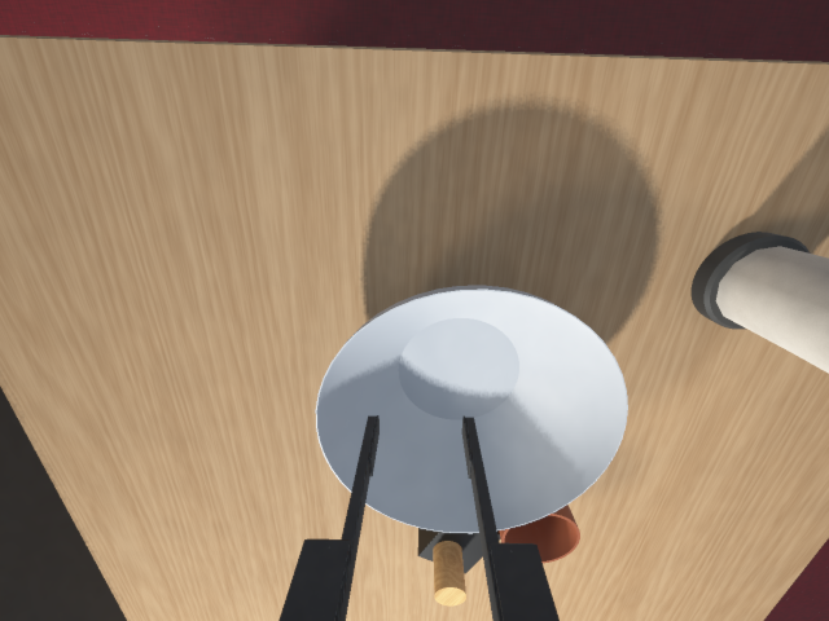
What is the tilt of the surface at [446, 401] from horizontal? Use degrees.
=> about 0°
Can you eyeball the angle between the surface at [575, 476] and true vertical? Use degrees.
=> about 15°
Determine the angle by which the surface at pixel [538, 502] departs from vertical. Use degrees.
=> about 13°
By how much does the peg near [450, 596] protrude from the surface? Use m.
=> about 0.052 m
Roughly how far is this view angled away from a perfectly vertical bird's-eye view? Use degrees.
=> about 24°
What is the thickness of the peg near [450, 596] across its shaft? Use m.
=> about 0.036 m
